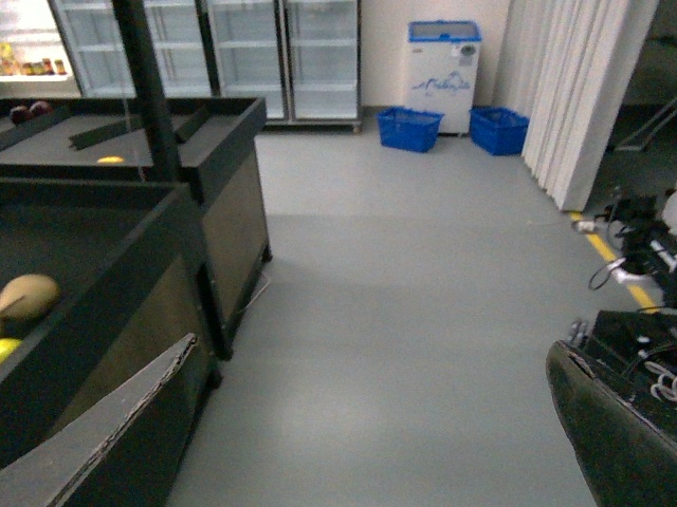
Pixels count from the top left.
Prompt: distance from camera to pixel 604,427?
Response: Approximately 8.0 centimeters

Prompt: What's the length of the vector from pixel 151,409 to pixel 604,427?
Response: Approximately 8.6 centimeters

Prompt: Looking at this photo, what's the depth of pixel 180,425?
Response: Approximately 8.8 centimeters

Prompt: How far does the camera sit from pixel 129,461?
Response: Approximately 7.2 centimeters

